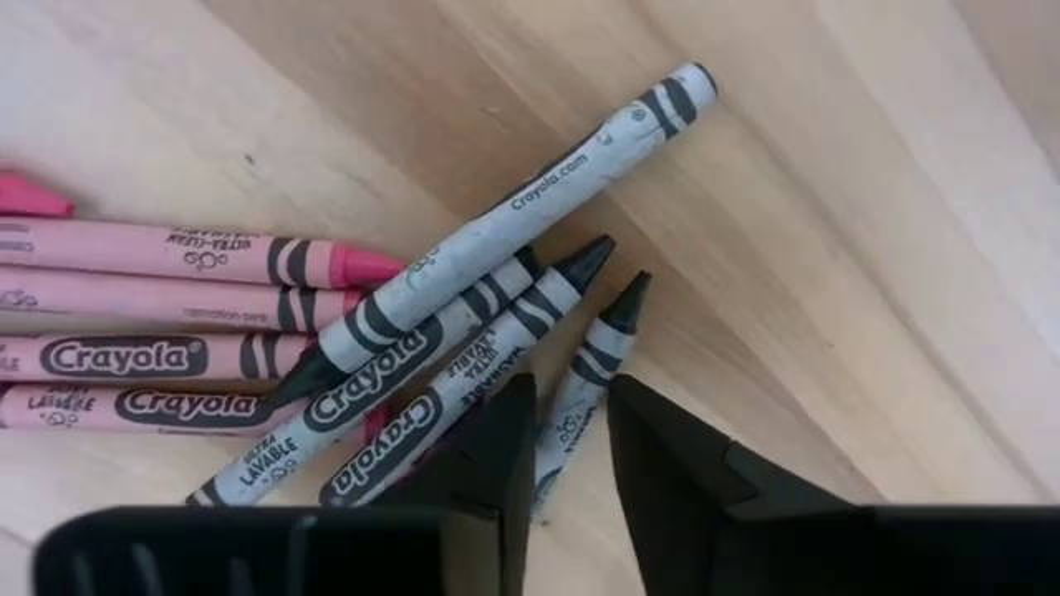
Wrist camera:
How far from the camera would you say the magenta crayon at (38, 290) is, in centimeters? around 8.3cm
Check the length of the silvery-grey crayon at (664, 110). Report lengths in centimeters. around 8.8cm
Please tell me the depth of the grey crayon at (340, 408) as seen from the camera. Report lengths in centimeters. around 8.7cm
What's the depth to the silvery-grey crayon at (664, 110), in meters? around 0.086m
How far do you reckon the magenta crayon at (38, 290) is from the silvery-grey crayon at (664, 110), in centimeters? around 10.3cm
